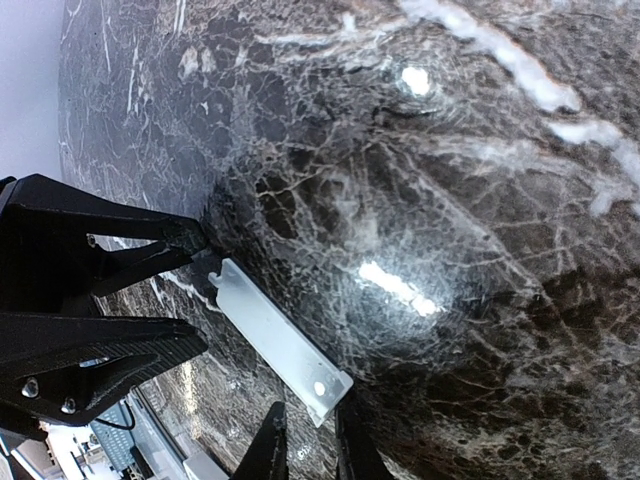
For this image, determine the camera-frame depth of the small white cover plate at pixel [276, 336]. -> 4.2 in.
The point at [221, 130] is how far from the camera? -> 4.1 in.
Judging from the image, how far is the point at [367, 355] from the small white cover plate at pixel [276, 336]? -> 1.4 in.
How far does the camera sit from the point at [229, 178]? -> 4.2 in.
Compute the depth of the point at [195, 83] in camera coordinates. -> 4.3 in.
